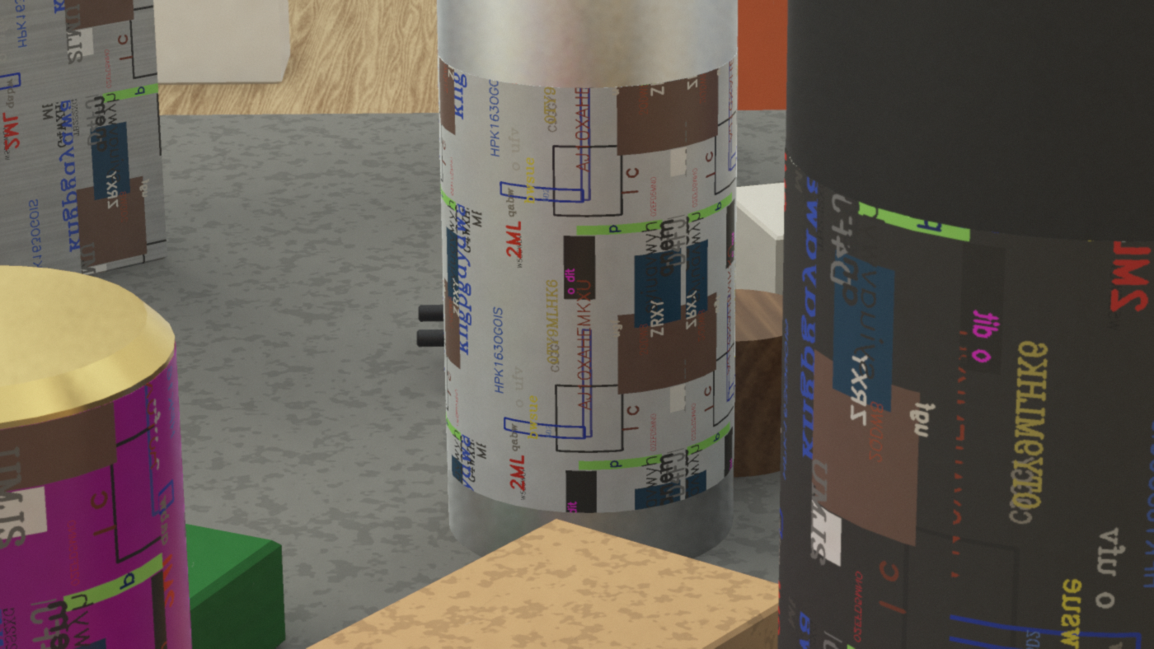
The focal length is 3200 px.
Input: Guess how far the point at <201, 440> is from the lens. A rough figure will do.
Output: roughly 30 inches
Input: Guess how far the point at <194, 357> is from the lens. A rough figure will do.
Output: roughly 33 inches
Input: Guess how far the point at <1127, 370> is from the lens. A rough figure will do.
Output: roughly 17 inches
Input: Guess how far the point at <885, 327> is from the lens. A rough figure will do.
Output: roughly 17 inches
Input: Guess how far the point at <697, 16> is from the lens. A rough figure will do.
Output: roughly 26 inches
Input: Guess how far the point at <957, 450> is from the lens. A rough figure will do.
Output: roughly 17 inches
